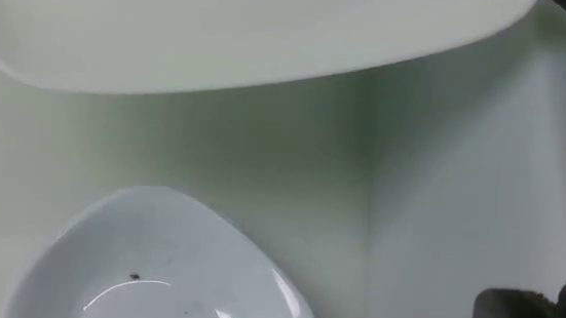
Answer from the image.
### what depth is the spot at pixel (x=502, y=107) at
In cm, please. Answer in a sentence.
In this image, the depth of the spot at pixel (x=502, y=107) is roughly 40.6 cm.

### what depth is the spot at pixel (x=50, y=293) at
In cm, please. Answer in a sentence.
In this image, the depth of the spot at pixel (x=50, y=293) is roughly 41.7 cm.

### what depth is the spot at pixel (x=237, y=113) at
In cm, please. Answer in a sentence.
In this image, the depth of the spot at pixel (x=237, y=113) is roughly 50.3 cm.

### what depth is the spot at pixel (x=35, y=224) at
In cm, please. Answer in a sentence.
In this image, the depth of the spot at pixel (x=35, y=224) is roughly 43.1 cm.

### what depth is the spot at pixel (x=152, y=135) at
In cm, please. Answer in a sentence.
In this image, the depth of the spot at pixel (x=152, y=135) is roughly 47.7 cm.

